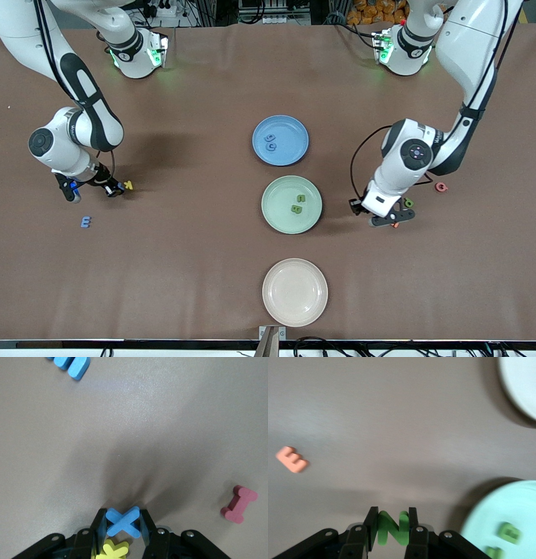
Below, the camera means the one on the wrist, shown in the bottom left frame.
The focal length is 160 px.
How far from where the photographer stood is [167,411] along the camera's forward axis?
13.6cm

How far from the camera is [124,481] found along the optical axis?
0.15 metres

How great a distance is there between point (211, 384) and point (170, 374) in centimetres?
3.4

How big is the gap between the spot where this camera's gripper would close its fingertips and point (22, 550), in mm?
111

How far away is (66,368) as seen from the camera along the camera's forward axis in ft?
0.44

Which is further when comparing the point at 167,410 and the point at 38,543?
the point at 167,410

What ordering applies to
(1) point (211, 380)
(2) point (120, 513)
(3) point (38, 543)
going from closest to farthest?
(3) point (38, 543) → (1) point (211, 380) → (2) point (120, 513)

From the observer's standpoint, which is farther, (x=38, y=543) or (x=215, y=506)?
(x=215, y=506)

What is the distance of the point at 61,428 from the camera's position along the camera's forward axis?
14.3 cm

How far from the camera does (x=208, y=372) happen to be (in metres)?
0.13

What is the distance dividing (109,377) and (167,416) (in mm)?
58

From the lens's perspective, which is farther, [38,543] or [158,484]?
[158,484]

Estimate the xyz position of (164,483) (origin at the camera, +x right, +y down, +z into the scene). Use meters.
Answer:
(0.027, 0.022, 0.146)

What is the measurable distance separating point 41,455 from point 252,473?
0.19 m

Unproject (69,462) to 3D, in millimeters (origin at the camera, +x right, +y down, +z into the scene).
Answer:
(-60, 3, 148)

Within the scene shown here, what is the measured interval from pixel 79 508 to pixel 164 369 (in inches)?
5.69

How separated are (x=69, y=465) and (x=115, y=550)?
91 millimetres

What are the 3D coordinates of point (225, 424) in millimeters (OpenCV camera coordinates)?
(76, -29, 135)

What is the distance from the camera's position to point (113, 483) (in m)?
0.15

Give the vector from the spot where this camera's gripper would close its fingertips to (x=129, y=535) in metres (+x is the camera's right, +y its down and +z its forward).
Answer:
(0.006, 0.015, -0.007)

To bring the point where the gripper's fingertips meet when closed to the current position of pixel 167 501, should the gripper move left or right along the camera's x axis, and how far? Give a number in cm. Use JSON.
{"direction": "right", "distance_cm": 4.1}

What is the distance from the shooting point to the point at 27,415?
142 mm

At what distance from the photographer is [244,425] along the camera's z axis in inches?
5.30

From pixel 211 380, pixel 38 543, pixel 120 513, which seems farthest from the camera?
pixel 120 513

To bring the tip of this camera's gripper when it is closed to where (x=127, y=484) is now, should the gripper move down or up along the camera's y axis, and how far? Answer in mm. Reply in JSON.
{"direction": "up", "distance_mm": 36}

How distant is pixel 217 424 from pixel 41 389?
15.3 centimetres

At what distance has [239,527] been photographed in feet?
0.49
